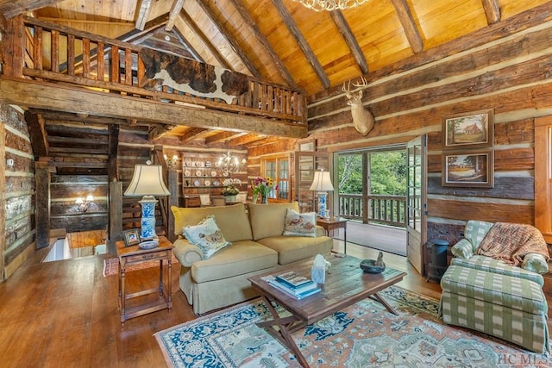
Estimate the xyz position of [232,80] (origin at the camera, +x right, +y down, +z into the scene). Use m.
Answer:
(-0.78, -1.86, 4.66)

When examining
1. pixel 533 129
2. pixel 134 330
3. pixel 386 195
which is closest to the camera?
pixel 134 330

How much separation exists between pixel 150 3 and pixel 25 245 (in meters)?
4.75

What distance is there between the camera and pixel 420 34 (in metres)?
3.78

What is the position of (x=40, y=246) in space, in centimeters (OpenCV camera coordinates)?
(-478, 126, 527)

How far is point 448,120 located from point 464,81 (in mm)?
521

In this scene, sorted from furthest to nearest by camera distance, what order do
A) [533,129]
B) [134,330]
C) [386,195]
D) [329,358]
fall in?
[386,195] → [533,129] → [134,330] → [329,358]

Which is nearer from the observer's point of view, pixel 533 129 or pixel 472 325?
pixel 472 325

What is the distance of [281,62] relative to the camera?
5477mm

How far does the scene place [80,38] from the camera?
11.6ft

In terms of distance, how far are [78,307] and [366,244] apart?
4856 millimetres

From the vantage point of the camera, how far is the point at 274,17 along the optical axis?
15.7ft

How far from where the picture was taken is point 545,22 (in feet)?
9.32

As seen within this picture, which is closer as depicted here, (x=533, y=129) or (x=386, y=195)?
(x=533, y=129)

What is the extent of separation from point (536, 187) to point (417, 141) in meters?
1.40

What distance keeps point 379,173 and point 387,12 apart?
5676mm

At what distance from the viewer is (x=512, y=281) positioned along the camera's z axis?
7.40ft

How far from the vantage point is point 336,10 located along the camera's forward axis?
4012 mm

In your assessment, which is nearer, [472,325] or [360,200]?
[472,325]

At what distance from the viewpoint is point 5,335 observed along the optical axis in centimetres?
227

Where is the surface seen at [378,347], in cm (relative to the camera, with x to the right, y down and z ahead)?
(84, 134, 212)

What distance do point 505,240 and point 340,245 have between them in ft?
9.54

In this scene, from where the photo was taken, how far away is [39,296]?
3053mm
